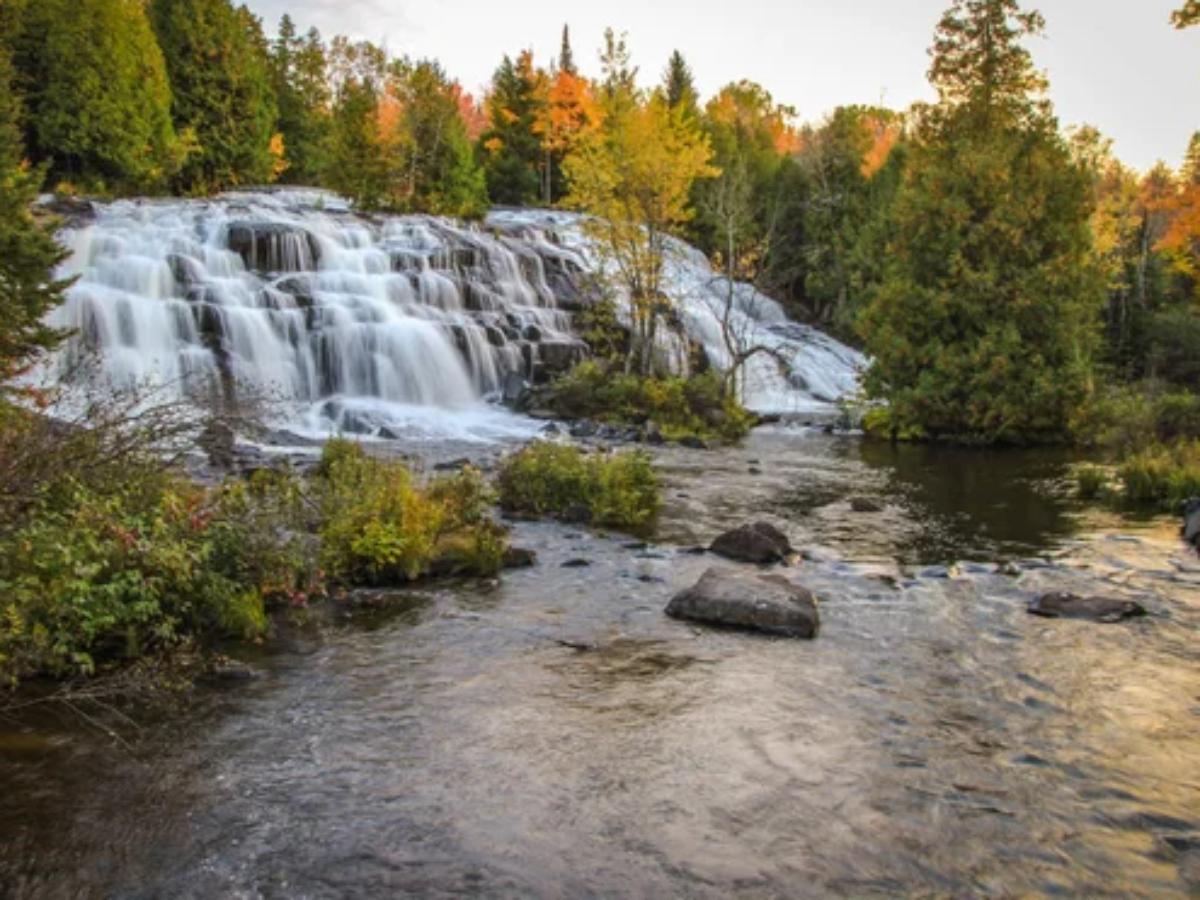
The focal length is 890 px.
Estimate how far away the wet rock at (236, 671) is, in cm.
744.3
